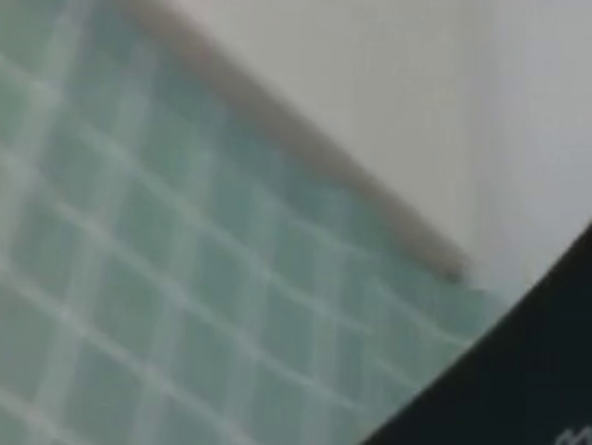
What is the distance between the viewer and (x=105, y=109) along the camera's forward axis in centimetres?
67.6

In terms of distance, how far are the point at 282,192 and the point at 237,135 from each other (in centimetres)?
4.2

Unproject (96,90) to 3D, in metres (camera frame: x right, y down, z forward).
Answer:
(-0.101, -0.067, 0.679)

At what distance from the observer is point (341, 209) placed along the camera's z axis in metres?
0.814

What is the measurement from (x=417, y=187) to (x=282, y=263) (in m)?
0.159

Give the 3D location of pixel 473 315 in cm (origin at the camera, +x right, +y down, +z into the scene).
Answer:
(11.3, 5.9, 82.5)

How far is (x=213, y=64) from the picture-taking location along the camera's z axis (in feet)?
2.509

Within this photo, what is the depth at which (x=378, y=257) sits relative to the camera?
2.676 feet

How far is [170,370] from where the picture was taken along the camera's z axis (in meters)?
0.596

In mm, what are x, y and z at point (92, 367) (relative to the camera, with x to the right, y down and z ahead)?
(-86, 62, 558)

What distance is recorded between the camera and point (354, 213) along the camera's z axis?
82.3cm

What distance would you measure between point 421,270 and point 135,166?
0.817 ft

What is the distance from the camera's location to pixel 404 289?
0.817 m

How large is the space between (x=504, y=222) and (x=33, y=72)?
0.340 meters

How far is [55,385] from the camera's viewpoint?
0.534 metres

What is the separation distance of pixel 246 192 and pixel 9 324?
8.94 inches

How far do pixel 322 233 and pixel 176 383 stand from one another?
208 millimetres

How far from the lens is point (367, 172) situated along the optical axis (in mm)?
819
